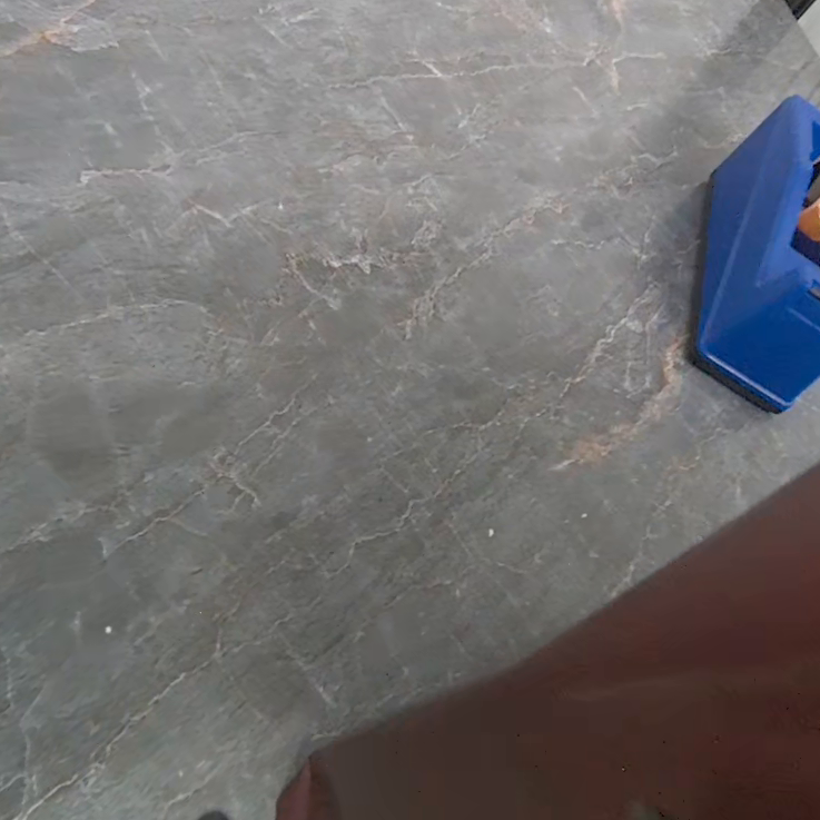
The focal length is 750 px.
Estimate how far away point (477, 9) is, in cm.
43.8
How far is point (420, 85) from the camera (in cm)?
38.6
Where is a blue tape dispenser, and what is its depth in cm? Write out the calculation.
Pixel: (781, 259)
Opposite edges: (778, 411), (800, 96)
Size in pixels = sqrt((800 - 778)**2 + (411 - 96)**2) = 316 px
Real size ~ 16.5 cm
Distance = focal length * real size / size in pixels = 750 * 16.5 / 316 = 39.2 cm
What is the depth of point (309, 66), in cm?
35.6
